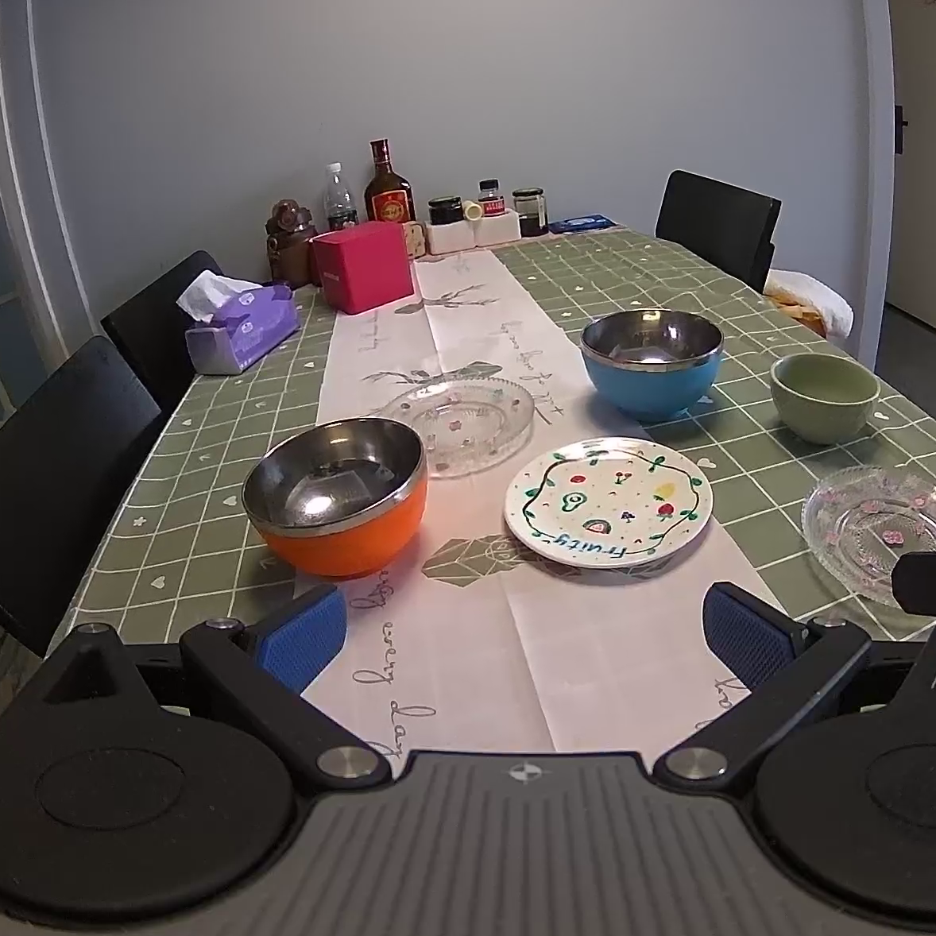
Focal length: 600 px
larger camera distance the blue bowl at 660,339 or the tissue pack at 249,325 - the tissue pack
the blue bowl at 660,339 aperture needed - 11 cm
sensor-to-pale runner distance - 32 cm
